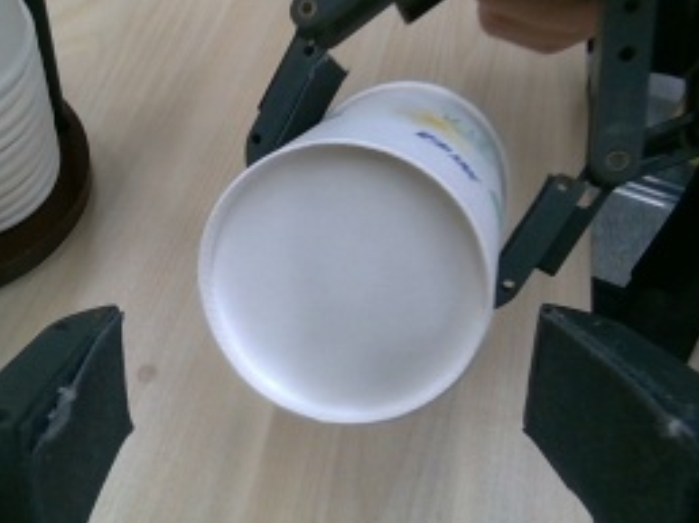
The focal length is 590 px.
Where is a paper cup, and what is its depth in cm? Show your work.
Location: (353, 237)
Endpoints: (292, 145), (453, 380)
Size in pixels = sqrt((453 - 292)^2 + (380 - 145)^2) = 285 px
Real size: about 5.0 cm
Distance = focal length * real size / size in pixels = 590 * 5.0 / 285 = 10.4 cm
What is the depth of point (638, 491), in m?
0.072
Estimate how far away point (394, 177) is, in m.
0.098
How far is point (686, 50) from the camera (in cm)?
13.1
